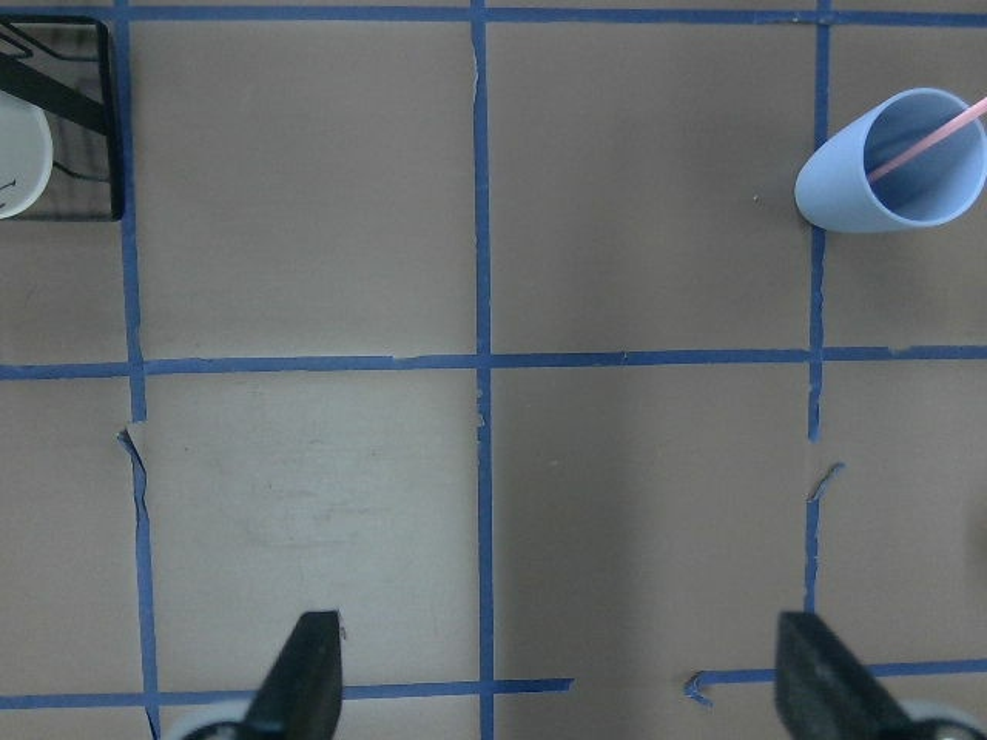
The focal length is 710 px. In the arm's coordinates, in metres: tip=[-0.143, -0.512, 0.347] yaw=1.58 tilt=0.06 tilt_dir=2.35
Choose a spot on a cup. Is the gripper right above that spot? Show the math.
Cup: pixel (933, 188)
Going straight down, the gripper lands at: (493, 423)
Gap right in the image ≈ 0.275 m
Gap up in the image ≈ 0.151 m
Image right, in the arm's axes = (cos(yaw), sin(yaw)) = (cos(1.58), sin(1.58)) = (-0.009, 1.000)
Image up, in the arm's axes = (-sin(yaw), cos(yaw)) = (-1.000, -0.009)
Move = gap right × image right + gap up × image up = 0.275 × (-0.009, 1.000) + 0.151 × (-1.000, -0.009) = (-0.153, 0.274) m
New position = tip + move = (-0.143, -0.512) + (-0.153, 0.274) = (-0.296, -0.238) m
Distance to move = √((-0.153)² + 0.274²) = 0.314 m
Lined up (within 0.02 m)? 0.314 ≥ 0.02, so no
